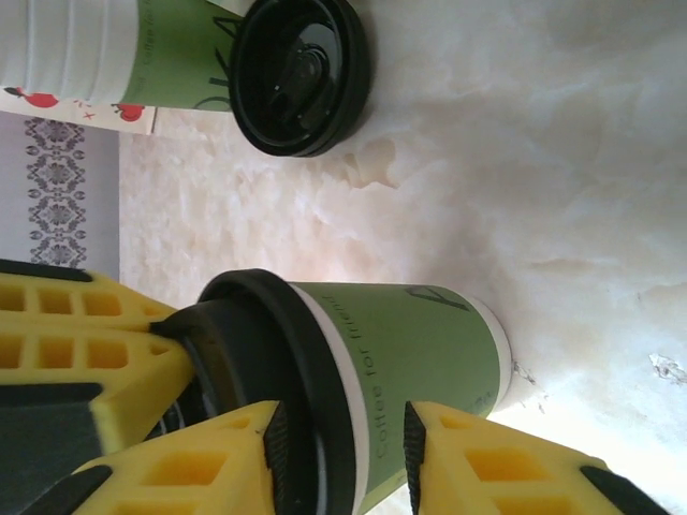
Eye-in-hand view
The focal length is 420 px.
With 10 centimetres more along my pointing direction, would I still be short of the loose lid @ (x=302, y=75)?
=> Yep
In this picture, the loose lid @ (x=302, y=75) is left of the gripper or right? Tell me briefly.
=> Relative to the end effector, the loose lid @ (x=302, y=75) falls on the left.
